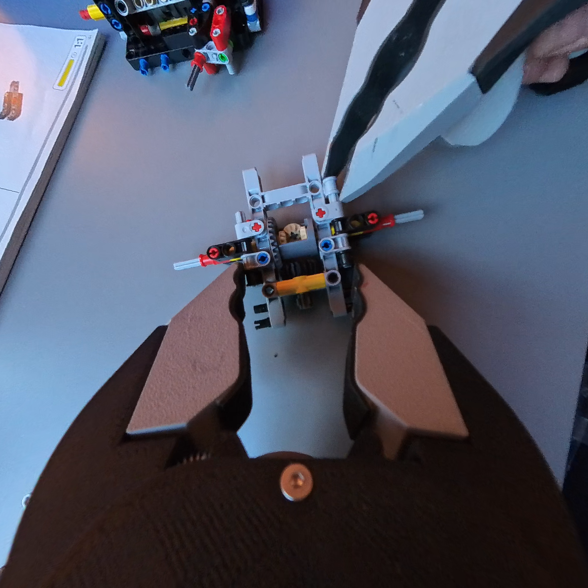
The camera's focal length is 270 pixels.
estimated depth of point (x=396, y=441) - 6.4 cm
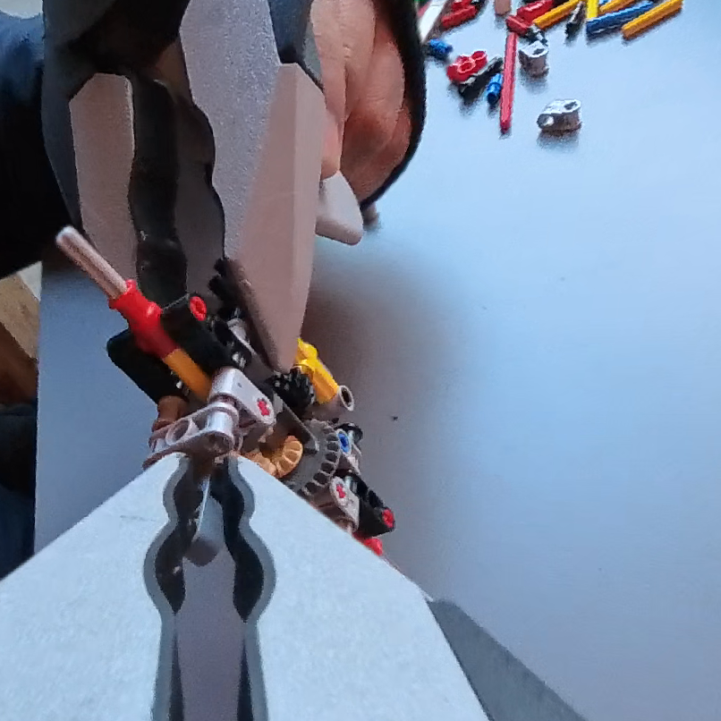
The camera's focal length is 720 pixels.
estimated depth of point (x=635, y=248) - 28.4 cm
